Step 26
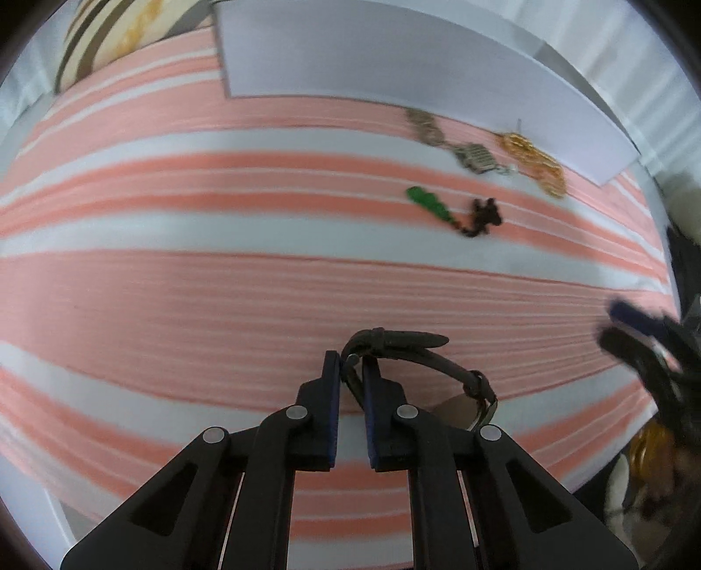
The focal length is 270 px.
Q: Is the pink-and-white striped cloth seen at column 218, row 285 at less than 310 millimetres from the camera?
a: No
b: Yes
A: b
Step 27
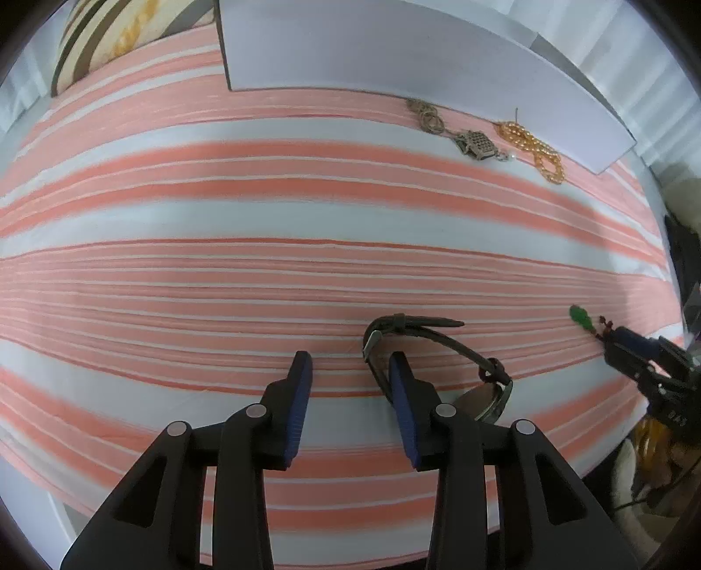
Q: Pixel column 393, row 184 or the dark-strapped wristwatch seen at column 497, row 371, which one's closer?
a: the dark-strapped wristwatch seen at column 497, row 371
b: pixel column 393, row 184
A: a
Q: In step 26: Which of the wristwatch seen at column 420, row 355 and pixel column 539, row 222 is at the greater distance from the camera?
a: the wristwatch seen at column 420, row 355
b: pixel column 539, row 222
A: b
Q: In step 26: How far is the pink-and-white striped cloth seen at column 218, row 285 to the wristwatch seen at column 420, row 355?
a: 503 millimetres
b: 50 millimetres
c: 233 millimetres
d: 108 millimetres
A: d
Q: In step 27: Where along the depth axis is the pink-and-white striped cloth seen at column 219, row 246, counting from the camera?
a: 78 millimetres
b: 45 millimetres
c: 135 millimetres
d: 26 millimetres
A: c
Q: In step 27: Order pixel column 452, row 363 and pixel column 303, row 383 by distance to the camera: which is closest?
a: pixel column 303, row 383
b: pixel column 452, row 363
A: a
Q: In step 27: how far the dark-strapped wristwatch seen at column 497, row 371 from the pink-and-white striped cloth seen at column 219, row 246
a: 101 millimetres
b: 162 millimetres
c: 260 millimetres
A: b
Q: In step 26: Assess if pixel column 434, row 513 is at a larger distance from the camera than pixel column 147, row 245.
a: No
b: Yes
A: a
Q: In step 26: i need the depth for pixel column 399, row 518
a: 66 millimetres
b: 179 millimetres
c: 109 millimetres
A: c
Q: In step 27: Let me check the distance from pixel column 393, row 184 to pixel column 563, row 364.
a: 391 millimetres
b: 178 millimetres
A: b
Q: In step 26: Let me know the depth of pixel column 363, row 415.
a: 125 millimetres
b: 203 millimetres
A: a
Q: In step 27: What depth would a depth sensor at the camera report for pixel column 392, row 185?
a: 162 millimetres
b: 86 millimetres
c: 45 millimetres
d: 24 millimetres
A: a
